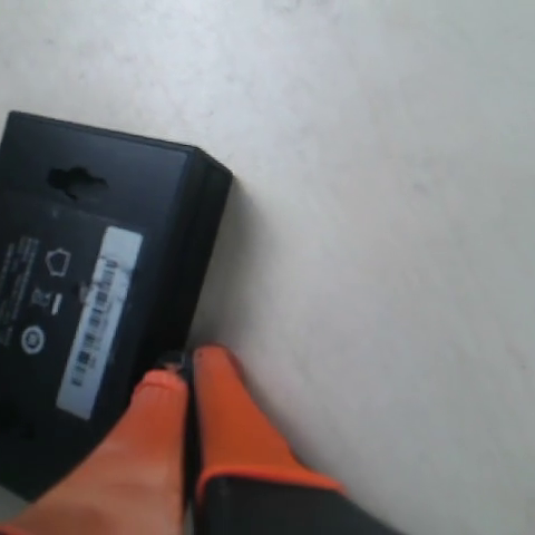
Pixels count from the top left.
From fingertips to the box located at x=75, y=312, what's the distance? I'd put it at 3.1 centimeters.
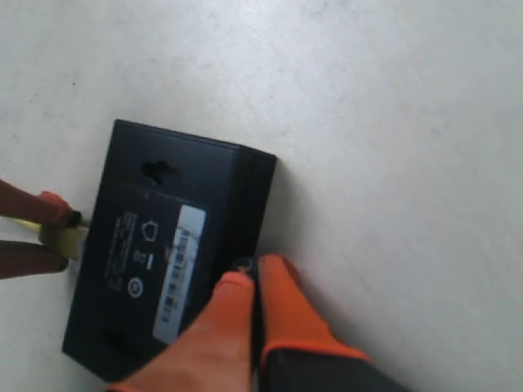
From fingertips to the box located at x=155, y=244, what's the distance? I'd put it at 3.3 centimeters.
